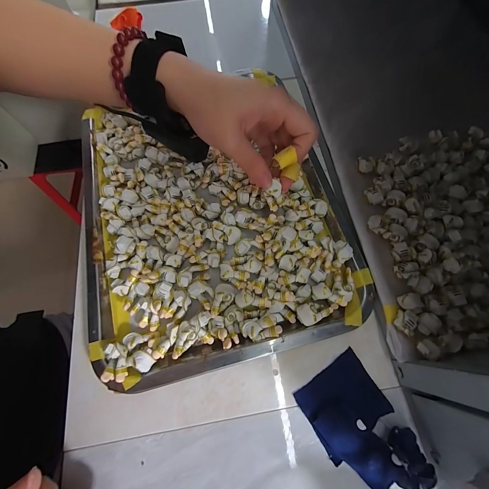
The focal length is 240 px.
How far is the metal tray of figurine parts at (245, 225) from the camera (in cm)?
25.4
